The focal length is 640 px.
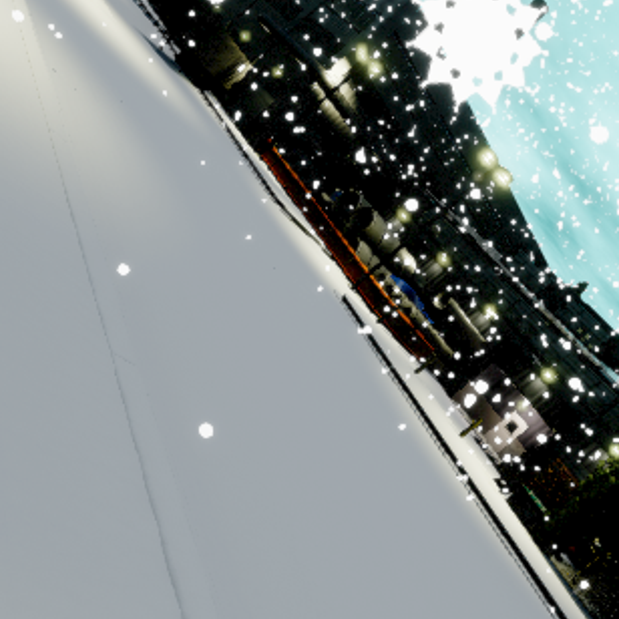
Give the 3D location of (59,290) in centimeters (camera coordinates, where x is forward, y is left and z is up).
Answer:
(656, 228, 16)

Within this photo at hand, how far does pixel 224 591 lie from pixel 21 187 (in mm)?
4882

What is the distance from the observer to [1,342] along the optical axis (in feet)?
17.0

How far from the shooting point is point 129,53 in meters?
27.3

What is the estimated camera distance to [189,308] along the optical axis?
33.8 ft

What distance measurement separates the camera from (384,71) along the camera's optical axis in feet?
154

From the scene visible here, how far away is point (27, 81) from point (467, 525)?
43.2 feet

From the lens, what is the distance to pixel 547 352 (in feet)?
118

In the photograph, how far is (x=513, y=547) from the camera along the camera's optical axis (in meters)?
18.2

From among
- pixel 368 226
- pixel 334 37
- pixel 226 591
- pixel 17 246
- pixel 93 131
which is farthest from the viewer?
pixel 334 37

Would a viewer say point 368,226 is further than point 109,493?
Yes

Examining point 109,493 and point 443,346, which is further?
point 443,346

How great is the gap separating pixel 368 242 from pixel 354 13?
19158 mm

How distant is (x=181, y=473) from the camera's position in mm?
6414

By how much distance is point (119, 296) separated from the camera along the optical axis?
322 inches

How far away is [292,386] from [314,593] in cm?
533

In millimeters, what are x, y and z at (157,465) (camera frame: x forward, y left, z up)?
(5533, 1204, -1297)

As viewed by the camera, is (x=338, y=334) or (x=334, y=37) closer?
(x=338, y=334)

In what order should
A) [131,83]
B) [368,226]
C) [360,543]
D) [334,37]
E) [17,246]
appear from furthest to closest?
[334,37] → [368,226] → [131,83] → [360,543] → [17,246]

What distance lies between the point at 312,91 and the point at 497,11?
4726 centimetres

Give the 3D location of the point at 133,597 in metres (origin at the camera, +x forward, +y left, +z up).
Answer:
(4.20, 1.07, -1.82)

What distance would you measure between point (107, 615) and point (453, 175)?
179 feet

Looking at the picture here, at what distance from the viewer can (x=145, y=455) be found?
5.50 metres
